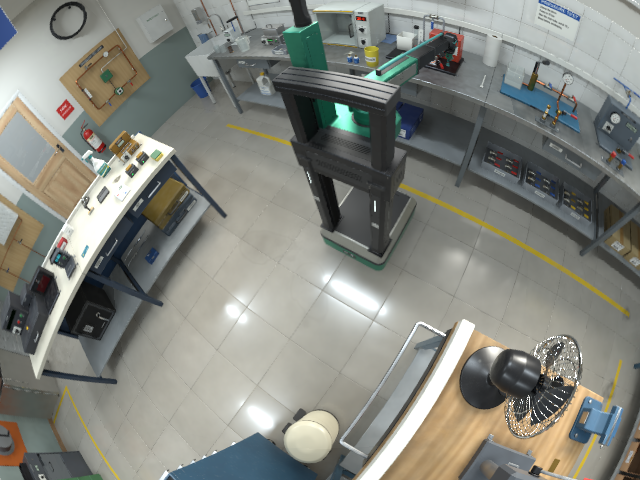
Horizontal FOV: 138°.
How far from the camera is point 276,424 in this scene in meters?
1.436

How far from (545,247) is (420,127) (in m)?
1.445

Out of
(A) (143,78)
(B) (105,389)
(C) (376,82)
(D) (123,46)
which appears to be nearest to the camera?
(C) (376,82)

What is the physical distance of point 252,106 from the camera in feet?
9.673

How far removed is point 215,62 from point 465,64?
2379 mm

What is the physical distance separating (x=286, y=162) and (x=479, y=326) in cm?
208.6

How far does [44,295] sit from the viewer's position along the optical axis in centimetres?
117.0

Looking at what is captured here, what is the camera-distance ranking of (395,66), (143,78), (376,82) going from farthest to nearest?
(143,78)
(395,66)
(376,82)

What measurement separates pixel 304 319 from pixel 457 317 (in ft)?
3.366

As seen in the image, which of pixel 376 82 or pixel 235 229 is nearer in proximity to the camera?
pixel 376 82

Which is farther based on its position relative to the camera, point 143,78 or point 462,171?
point 143,78

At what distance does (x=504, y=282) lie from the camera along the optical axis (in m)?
1.551

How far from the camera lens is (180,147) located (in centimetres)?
289.8

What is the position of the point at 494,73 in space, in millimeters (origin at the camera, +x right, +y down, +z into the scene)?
(1184, -1130, 1277)

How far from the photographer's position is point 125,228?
4.606 ft

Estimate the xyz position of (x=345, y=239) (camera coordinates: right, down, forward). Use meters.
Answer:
(0.161, -0.003, 1.668)

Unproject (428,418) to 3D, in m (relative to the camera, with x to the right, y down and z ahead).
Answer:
(0.332, 0.546, 0.637)

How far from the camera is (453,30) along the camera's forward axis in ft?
4.464

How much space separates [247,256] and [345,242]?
81.2 centimetres

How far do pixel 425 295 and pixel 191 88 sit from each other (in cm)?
429.0

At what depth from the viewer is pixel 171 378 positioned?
1.675 meters

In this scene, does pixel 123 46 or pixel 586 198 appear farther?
pixel 123 46

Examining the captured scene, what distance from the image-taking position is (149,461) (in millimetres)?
1351
